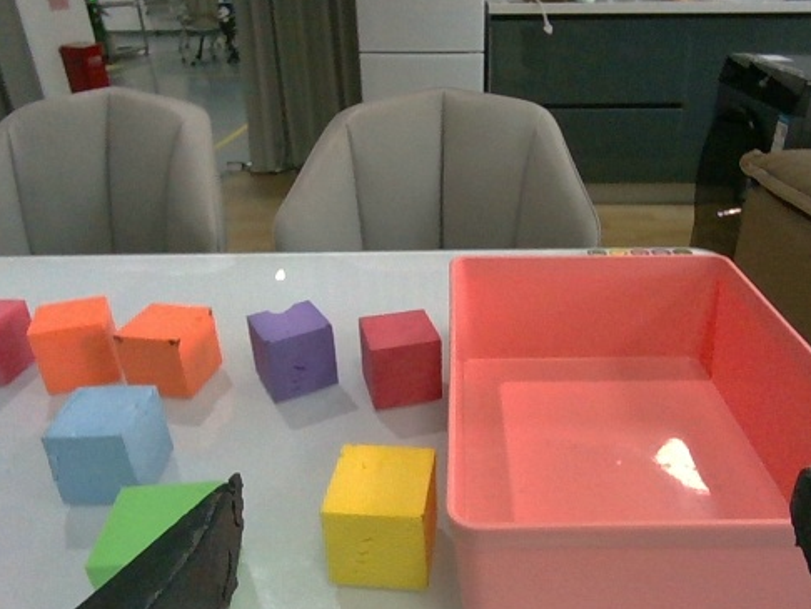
Query: Determine whether the yellow cube located at 381,513 is positioned to the right of the gripper in the frame.
Result: no
Query: How far forward of the tool tip is the yellow cube located at 381,513, along the tool axis (millimetres)?
Result: 201
Query: To have my jaws aim straight at the yellow cube located at 381,513, which way in my camera view: up or down?
Result: down
